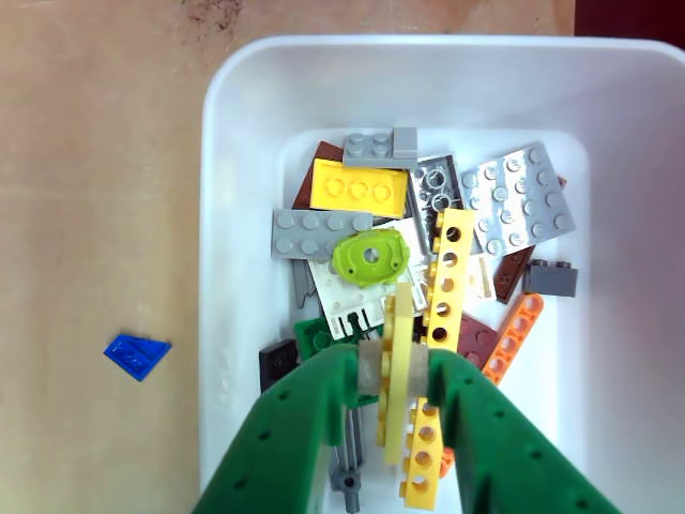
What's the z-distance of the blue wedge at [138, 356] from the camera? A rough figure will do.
roughly 238 millimetres
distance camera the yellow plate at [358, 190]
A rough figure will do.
roughly 206 millimetres
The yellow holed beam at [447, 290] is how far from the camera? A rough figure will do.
roughly 198 millimetres
